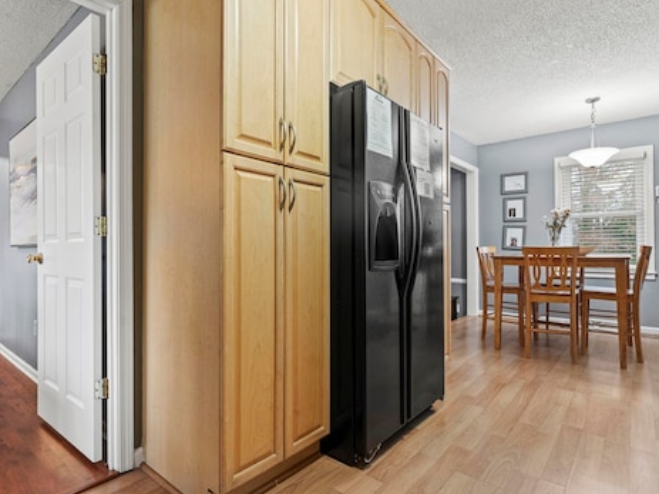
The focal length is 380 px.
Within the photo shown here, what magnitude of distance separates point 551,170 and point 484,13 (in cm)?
315

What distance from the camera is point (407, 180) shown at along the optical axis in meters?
1.94

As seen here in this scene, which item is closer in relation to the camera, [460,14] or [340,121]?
[340,121]

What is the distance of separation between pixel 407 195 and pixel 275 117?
0.77 m

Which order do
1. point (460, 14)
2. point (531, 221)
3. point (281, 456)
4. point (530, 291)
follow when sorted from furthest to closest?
point (531, 221) → point (530, 291) → point (460, 14) → point (281, 456)

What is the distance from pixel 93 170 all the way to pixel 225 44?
86cm

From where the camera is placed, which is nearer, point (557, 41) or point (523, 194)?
point (557, 41)

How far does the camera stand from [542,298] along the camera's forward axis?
11.4 feet

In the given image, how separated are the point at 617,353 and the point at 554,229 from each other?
1.32 meters

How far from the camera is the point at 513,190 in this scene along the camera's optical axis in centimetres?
544

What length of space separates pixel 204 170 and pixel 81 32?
1.12m

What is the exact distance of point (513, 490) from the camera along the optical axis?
1.54 meters

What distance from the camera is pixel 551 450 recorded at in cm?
185

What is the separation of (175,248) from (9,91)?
3523 mm

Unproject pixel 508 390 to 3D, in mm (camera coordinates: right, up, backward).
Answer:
(1238, -1000, -2646)

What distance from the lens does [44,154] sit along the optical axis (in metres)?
2.15

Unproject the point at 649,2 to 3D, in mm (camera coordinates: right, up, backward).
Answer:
(2039, 1556, -2551)

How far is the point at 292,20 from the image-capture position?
1.63 meters

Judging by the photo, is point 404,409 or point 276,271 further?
point 404,409

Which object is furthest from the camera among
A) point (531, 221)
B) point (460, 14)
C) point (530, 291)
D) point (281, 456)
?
point (531, 221)

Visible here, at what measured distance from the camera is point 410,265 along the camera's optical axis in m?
1.96

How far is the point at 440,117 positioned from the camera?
10.3 feet

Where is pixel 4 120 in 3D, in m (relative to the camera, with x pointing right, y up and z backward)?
(-3.17, 1.23, -3.73)
